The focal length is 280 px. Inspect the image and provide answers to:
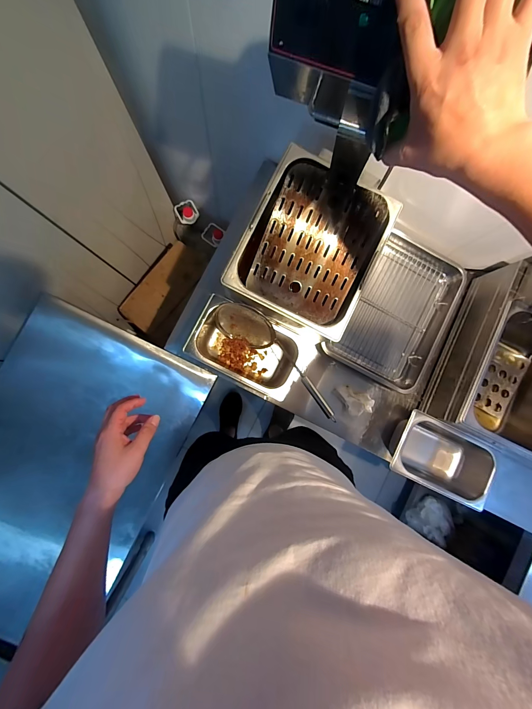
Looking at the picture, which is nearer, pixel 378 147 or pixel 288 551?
pixel 288 551

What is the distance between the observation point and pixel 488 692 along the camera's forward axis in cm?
14.2

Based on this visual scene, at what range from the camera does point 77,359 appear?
2.447 feet

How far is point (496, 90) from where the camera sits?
0.808 feet

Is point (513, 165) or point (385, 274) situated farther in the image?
point (385, 274)

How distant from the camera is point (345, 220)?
0.547 metres

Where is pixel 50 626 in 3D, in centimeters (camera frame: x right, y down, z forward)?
(-25.7, 32.5, 33.9)

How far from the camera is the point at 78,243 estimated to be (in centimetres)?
86.3

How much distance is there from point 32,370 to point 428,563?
0.901m

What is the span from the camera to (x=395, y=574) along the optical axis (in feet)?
0.673

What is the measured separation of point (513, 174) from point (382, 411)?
0.649m

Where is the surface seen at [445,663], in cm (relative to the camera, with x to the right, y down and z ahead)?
(9.8, 16.9, 15.5)

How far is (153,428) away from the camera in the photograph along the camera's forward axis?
469 mm

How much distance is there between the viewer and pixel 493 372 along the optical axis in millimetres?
796

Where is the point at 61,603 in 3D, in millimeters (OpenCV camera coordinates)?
(-253, 308, 351)

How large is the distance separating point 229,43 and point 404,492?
1883mm

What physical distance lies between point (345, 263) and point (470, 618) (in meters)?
0.523

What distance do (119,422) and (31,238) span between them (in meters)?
0.618

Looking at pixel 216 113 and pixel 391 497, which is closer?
pixel 216 113

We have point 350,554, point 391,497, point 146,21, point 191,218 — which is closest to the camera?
point 350,554

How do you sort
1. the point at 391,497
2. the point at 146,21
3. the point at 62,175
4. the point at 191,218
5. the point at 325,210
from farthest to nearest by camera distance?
the point at 391,497, the point at 191,218, the point at 62,175, the point at 146,21, the point at 325,210

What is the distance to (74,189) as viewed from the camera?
31.26 inches

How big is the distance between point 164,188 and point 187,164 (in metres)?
0.178
